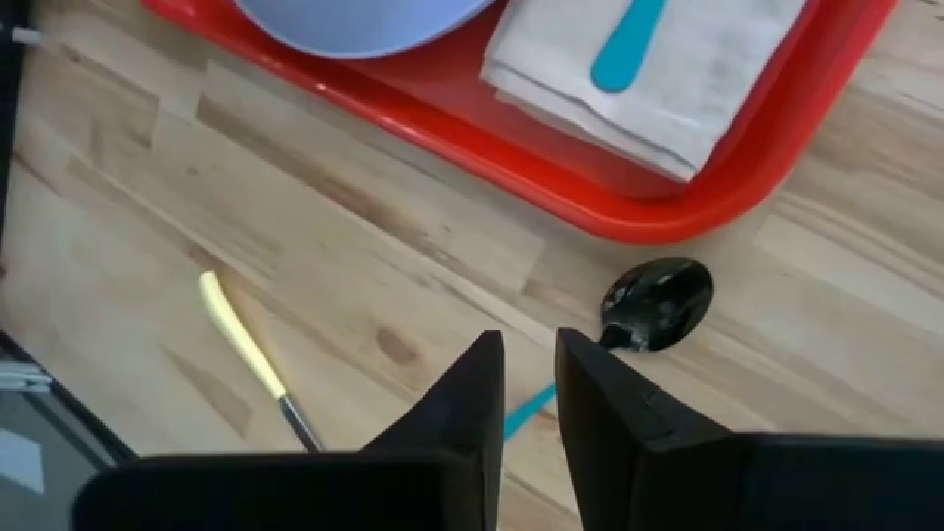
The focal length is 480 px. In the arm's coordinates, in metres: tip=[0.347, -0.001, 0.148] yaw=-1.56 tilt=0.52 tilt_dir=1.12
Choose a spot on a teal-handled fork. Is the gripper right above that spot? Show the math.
Teal-handled fork: at (630, 36)
Going straight down, the gripper lands at: (631, 270)
Gap right in the picture ≈ -0.006 m
Gap up in the picture ≈ 0.110 m
Picture right, in the arm's axes = (cos(yaw), sin(yaw)) = (cos(-1.56), sin(-1.56)) = (0.011, -1.000)
Picture up, in the arm's axes = (-sin(yaw), cos(yaw)) = (1.000, 0.011)
Move = gap right * picture right + gap up * picture up = -0.006 * (0.011, -1.000) + 0.110 * (1.000, 0.011) = (0.110, 0.007) m
Target = tip + move = (0.347, -0.001) + (0.110, 0.007) = (0.457, 0.006) m
Length of the move = sqrt(0.110^2 + 0.007^2) = 0.110 m
Lined up (within 0.02 m)? 0.110 >= 0.02, so no
